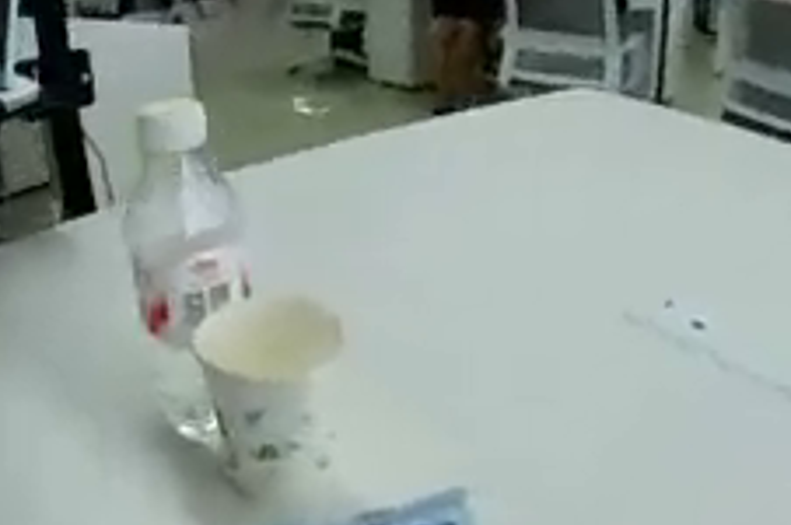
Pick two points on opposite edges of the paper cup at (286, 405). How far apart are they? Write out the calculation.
True size ~ 8.8 cm
Opposite edges: (257, 300), (306, 475)
Apparent size = sqrt((306 - 257)**2 + (475 - 300)**2) = 182 px
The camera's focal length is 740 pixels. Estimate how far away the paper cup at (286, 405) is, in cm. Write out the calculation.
Depth = focal length * true size / apparent size = 740 * 8.8 / 182 = 35.8 cm
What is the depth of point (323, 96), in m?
4.265
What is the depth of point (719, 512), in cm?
32.6
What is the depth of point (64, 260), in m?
0.602
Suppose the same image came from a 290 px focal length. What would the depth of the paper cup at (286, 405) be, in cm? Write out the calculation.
Depth = focal length * true size / apparent size = 290 * 8.8 / 182 = 14.0 cm
